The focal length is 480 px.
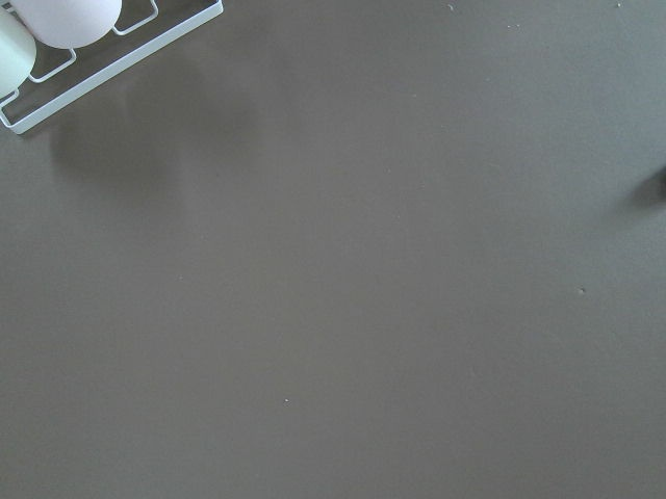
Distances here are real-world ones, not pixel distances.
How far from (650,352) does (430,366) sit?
0.199 metres

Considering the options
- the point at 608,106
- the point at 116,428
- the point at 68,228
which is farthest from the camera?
the point at 608,106

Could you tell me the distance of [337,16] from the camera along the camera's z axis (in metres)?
0.481

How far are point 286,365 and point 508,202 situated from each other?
0.251 metres

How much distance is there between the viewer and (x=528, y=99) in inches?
18.58

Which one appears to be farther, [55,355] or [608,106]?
[608,106]

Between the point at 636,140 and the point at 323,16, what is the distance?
329 mm

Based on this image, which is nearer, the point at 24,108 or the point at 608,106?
the point at 24,108

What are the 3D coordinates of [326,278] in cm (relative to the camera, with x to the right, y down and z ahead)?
(-0.6, 2.3, 42.9)

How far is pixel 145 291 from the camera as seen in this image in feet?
1.378

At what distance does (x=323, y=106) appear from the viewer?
18.15 inches

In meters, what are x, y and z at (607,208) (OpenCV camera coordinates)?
(0.256, -0.041, 0.453)

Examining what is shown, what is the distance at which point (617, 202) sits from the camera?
45.5cm

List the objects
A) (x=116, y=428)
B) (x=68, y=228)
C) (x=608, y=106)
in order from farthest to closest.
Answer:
1. (x=608, y=106)
2. (x=68, y=228)
3. (x=116, y=428)

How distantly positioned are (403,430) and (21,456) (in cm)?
31.3

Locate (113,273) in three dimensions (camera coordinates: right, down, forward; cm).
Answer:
(-19.1, 1.9, 42.2)

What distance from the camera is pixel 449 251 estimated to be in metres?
0.439

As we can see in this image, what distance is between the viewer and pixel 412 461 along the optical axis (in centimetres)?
40.3

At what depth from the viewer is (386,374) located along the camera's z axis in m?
0.415

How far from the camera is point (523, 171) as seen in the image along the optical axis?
0.457 meters

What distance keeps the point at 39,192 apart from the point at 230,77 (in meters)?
0.203

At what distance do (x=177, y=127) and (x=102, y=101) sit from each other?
0.247 ft

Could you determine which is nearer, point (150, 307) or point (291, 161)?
point (150, 307)
